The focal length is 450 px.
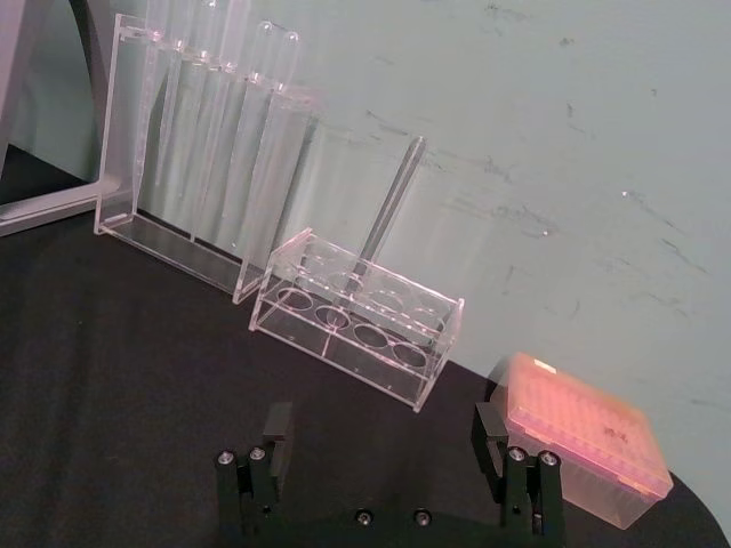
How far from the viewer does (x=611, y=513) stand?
33.0 centimetres

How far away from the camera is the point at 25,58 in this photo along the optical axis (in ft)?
1.041

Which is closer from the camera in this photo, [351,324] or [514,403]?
[514,403]

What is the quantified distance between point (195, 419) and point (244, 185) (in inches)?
9.06

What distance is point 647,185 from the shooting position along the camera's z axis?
336 mm

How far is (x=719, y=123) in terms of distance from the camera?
1.014 ft

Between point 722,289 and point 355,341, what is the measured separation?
0.963 feet

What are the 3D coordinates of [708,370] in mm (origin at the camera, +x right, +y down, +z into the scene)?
(289, 80, 372)

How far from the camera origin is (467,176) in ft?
1.221

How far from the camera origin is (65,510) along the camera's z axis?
0.211 metres

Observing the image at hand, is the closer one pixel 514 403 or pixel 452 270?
pixel 514 403

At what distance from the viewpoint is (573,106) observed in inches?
13.03

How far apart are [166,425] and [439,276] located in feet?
0.828

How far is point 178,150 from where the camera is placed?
433 millimetres

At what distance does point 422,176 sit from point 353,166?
62 millimetres

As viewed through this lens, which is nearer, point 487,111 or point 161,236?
point 487,111

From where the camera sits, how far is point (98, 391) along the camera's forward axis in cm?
27.1

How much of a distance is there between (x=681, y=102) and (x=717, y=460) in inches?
12.35

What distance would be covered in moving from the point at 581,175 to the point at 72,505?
385 mm

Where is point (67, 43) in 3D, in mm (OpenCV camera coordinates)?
(-286, -225, 433)

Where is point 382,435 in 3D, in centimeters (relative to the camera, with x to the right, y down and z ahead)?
(1.4, 11.6, 32.3)
